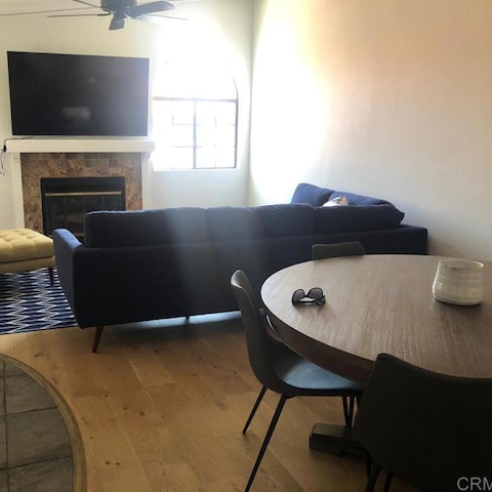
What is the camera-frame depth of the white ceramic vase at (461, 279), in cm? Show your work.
Edges: (432, 282), (484, 282)
True size across the line of sight ≈ 16.7 cm
Apparent size = 484 - 432 = 52 px
Focal length ≈ 520 px
Distance = focal length * true size / apparent size = 520 * 16.7 / 52 = 167.0 cm
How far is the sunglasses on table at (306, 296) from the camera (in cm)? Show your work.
Edges: (291, 298), (325, 297)
True size across the line of sight ≈ 11.6 cm
Apparent size = sqrt((325 - 291)^2 + (298 - 297)^2) = 34 px
Distance = focal length * true size / apparent size = 520 * 11.6 / 34 = 177.4 cm
